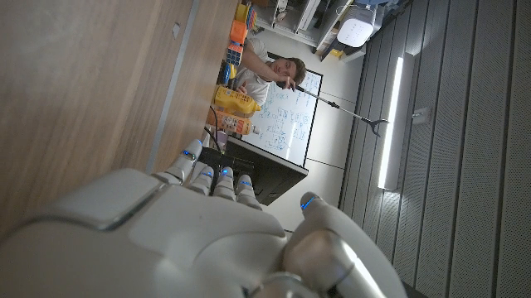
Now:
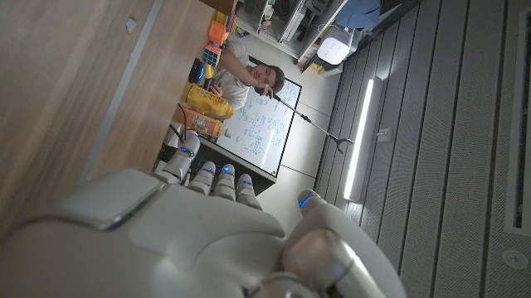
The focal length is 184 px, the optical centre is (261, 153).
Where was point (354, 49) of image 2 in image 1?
[378, 27]
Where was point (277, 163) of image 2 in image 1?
[303, 156]
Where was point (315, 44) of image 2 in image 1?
[334, 28]
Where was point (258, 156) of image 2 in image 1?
[282, 151]
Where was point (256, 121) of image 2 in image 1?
[279, 116]
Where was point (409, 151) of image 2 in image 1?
[453, 130]
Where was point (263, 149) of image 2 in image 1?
[287, 144]
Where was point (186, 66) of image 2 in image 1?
[215, 69]
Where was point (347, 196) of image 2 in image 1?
[381, 185]
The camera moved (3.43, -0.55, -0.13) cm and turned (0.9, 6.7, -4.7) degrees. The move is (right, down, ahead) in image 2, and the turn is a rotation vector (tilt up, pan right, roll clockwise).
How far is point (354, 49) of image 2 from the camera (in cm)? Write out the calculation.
Same point in image 1: (378, 27)
Lens distortion: small, but non-square pixels can throw off triangulation
Estimated depth: about 199.0 cm
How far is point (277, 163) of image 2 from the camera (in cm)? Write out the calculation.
Same point in image 1: (303, 156)
Lens distortion: small
With the camera's turn undone = (303, 156) rotated by (-0.9, -6.7, 4.7) degrees = (280, 161)
Shift in x = 280 - 277 = 3 px, too small to triangulate
Estimated depth: about 208.6 cm
